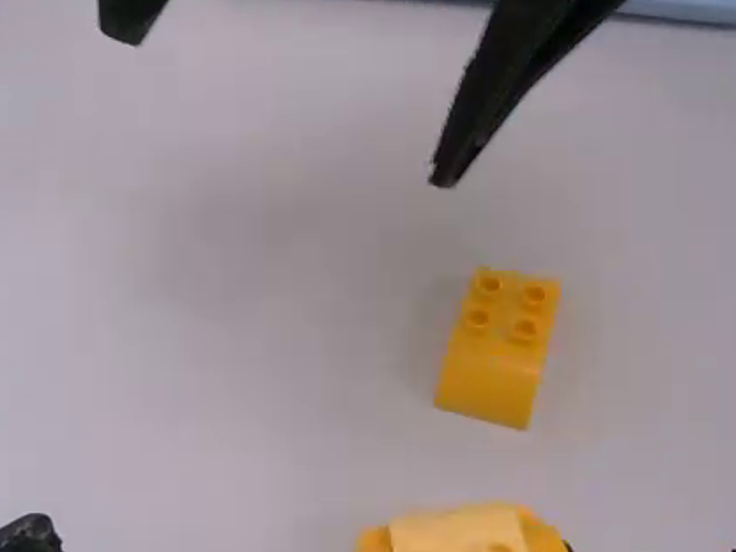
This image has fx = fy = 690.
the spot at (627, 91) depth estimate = 36.7 cm.
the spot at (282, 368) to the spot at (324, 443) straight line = 3.6 cm.
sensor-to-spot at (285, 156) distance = 34.4 cm.
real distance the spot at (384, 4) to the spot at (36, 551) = 42.6 cm.
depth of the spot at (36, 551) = 8.7 cm.
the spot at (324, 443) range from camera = 23.0 cm.
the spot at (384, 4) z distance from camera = 45.3 cm.
